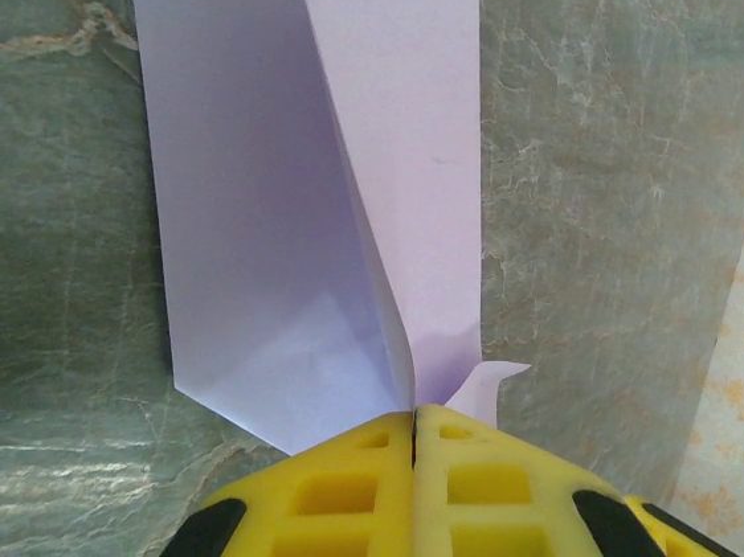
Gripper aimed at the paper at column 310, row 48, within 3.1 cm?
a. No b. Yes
a
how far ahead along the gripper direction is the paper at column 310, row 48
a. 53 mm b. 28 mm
a
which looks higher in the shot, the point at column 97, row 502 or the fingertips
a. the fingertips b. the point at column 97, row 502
a
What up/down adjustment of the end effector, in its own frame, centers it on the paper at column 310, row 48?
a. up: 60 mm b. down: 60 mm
a
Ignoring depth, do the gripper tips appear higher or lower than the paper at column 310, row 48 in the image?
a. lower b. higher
a
